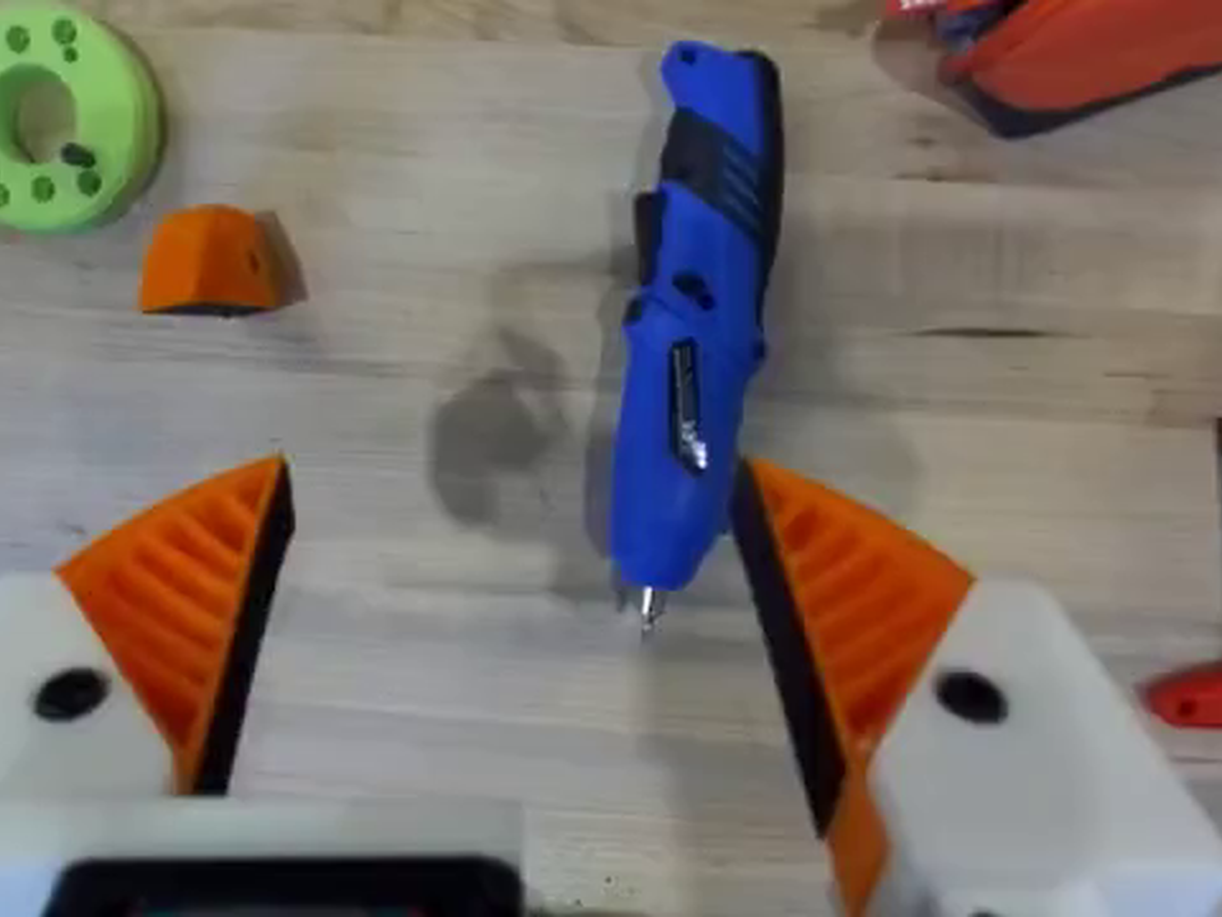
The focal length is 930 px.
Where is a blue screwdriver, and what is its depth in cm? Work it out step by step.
Pixel: (711, 207)
Edges: (661, 614), (726, 52)
Size in the image = √((726 − 661)² + (614 − 52)²) = 566 px
True size ≈ 21.4 cm
Distance = focal length × true size ÷ size in the image = 930 × 21.4 ÷ 566 = 35.2 cm
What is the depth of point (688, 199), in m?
0.338
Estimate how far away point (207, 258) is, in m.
0.314
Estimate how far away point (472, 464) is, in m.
0.391
